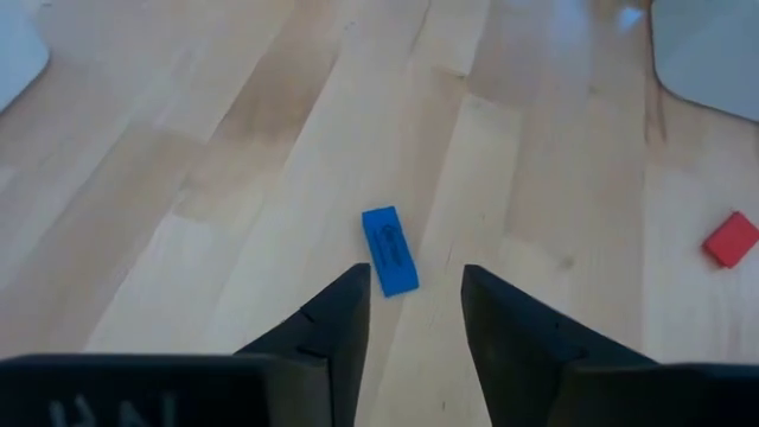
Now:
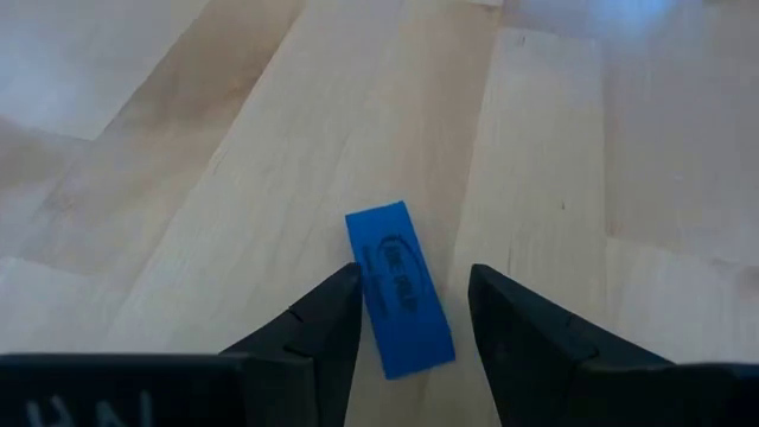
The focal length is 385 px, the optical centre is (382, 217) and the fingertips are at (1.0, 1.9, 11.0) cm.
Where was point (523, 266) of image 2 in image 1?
[458, 250]
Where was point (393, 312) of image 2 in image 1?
[390, 266]
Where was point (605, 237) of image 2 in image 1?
[501, 238]
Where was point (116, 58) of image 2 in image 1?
[211, 79]
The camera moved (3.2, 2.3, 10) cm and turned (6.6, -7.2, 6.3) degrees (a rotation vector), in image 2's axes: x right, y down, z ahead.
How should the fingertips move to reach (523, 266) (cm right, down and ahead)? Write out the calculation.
In image 1: (458, 250)
Lens distortion: small, but the parallax is too slight for a reliable depth
Depth by eye ~ 12.0 cm
Right of the camera = (x - centre x) * depth / focal length = (523 - 382) * 12.0 / 385 = 4.4 cm
Down from the camera = (y - centre y) * depth / focal length = (266 - 217) * 12.0 / 385 = 1.5 cm
From the fingertips = (right, down, depth) - fingertips = (4.4, 1.5, 12.0) - (1.0, 1.9, 11.0) = (3.4, -0.4, 1.0) cm
Would closing now pinch that exact spot? maybe
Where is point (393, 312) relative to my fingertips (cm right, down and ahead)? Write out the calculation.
In image 1: (390, 266)
Lens distortion: small
Without the rotation = (390, 266) rotated by (-6.6, 7.2, -6.3) degrees = (447, 309)
Shift in x = 447 - 393 = 54 px
Pixels from centre = 447 - 382 = 65 px
Depth = (focal length * move right - pixels from centre * move ahead) / shift = (385 * 3.2 - 65 * 10) / 54 = (1232 - 650) / 54 = 582 / 54 = 10.8 cm
Right of the camera = (x - centre x) * depth / focal length = (393 - 382) * 10.8 / 385 = 0.3 cm
Down from the camera = (y - centre y) * depth / focal length = (312 - 217) * 10.8 / 385 = 2.7 cm
From the fingertips = (right, down, depth) - fingertips = (0.3, 2.7, 10.8) - (1.0, 1.9, 11.0) = (-0.7, 0.8, -0.2) cm
Would closing now pinch that exact spot? yes
